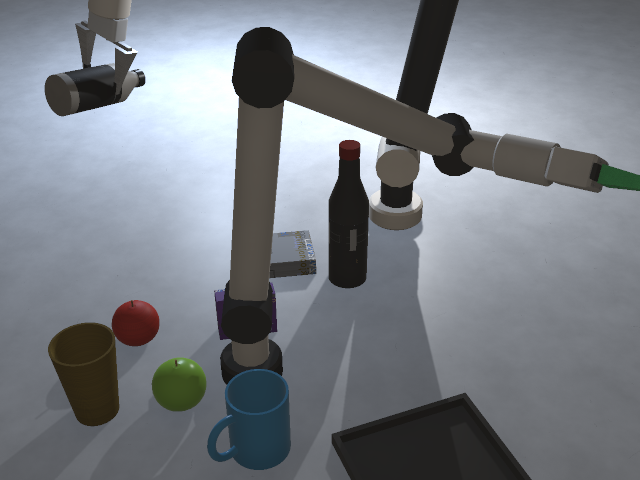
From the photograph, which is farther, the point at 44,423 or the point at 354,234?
the point at 354,234

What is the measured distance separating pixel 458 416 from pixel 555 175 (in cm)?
32.1

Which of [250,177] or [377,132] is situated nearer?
[250,177]

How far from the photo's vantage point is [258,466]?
90.5 cm

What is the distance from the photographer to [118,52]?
1226 mm

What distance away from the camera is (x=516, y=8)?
90.80 inches

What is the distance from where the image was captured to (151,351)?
42.47 inches

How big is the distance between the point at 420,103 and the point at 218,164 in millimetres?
478

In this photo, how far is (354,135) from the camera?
1623 mm

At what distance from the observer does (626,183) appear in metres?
0.92

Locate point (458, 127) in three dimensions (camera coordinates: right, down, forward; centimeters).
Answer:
(18.4, -14.9, 103.2)

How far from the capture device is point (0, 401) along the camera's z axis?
39.45 inches

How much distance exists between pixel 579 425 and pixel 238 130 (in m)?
0.55

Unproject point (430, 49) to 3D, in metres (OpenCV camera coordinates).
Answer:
(0.164, -0.284, 1.157)

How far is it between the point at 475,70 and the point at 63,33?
44.39 inches

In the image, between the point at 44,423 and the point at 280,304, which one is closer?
the point at 44,423

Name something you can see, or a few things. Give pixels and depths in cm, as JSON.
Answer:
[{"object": "mug", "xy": [255, 430], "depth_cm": 87.1}]

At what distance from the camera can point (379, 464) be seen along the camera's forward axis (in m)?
0.91
